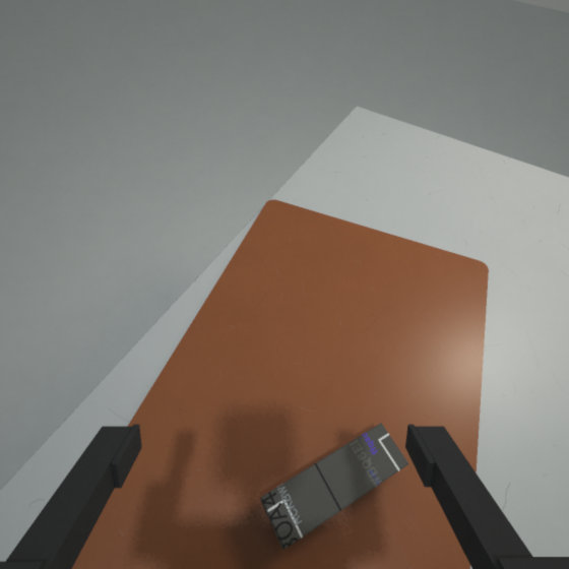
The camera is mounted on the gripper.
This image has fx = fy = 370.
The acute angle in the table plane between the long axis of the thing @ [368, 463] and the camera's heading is 57°.
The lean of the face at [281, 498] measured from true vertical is 90°.
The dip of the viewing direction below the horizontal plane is 54°.
